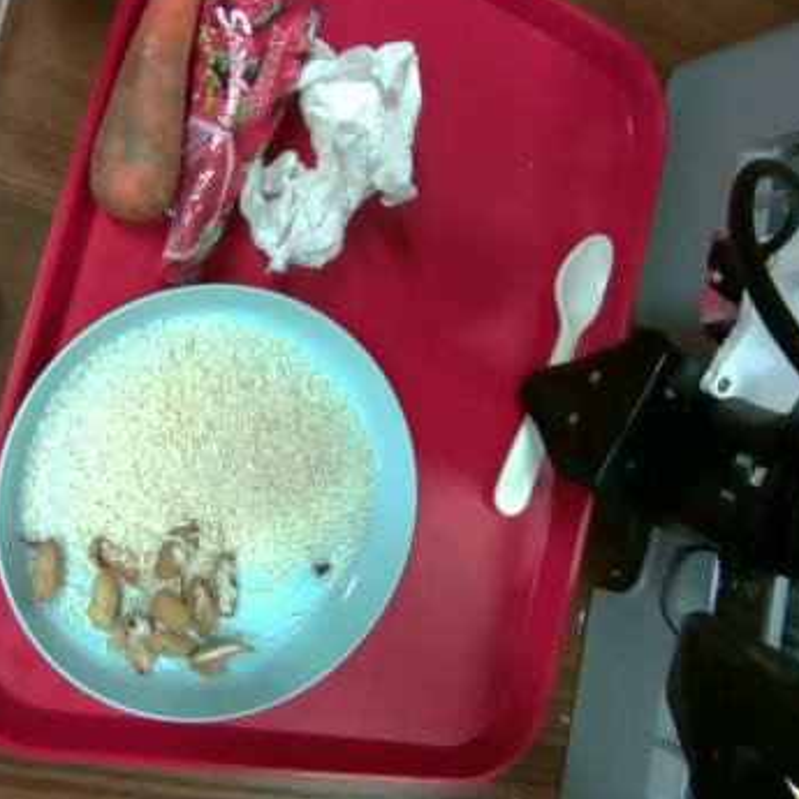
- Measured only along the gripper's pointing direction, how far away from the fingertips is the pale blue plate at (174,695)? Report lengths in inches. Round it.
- The gripper's remaining advance to be level with the pale blue plate at (174,695) is 6 inches.
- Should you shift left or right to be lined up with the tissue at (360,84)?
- With respect to the fingers, the tissue at (360,84) is located on the right.
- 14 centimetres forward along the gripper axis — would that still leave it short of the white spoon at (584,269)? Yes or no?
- yes
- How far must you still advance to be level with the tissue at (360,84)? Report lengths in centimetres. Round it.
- For the fingertips to be even with the tissue at (360,84), the arm must advance 28 centimetres.
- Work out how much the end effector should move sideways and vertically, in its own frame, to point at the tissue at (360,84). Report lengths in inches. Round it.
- In gripper coordinates, pointing the fingers straight at the tissue at (360,84) calls for a shift of 1 inch right and 2 inches up.
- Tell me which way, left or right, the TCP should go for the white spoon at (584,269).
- To bring the tool in line with the white spoon at (584,269), nudge it right.
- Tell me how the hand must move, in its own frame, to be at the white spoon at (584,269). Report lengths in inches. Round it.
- Using the gripper's own axes, the move from the fingertips to the white spoon at (584,269) is 6 inches right, 2 inches down and 13 inches forward.
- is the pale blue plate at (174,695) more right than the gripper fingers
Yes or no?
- no
